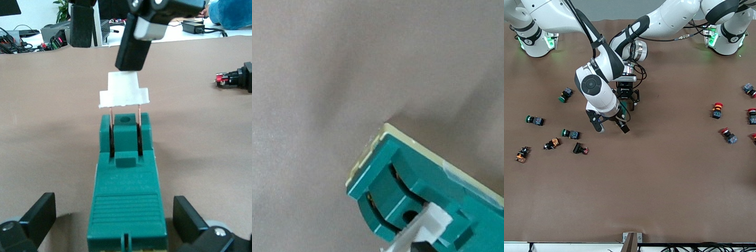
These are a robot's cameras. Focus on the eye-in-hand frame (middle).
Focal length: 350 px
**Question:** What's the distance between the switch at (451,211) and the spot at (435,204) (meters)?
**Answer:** 0.012 m.

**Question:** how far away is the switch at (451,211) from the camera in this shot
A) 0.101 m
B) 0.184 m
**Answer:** B

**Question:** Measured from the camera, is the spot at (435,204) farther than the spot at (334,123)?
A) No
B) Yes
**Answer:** A

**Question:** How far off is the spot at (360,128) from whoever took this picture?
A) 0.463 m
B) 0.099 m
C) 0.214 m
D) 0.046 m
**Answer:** C

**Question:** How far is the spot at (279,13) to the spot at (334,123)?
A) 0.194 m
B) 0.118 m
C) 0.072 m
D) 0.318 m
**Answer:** C

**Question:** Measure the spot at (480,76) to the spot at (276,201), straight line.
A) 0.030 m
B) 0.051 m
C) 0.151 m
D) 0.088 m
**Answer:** C

